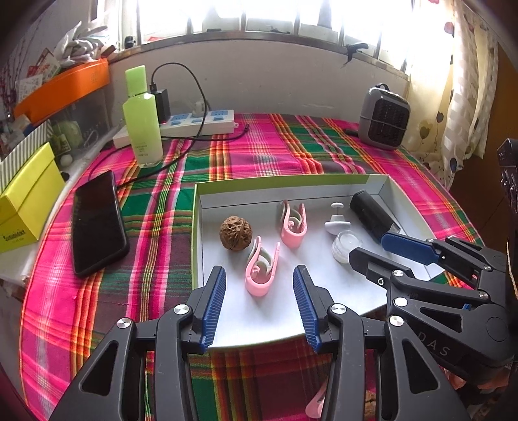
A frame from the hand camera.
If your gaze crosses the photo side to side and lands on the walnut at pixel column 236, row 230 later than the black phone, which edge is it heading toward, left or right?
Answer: Right
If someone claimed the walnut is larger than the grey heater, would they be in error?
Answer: Yes
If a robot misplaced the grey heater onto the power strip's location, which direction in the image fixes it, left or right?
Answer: Right
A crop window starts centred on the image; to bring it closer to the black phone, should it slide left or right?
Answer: Left
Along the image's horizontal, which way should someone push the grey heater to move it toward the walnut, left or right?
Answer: Left
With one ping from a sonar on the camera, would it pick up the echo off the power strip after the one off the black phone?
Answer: Yes
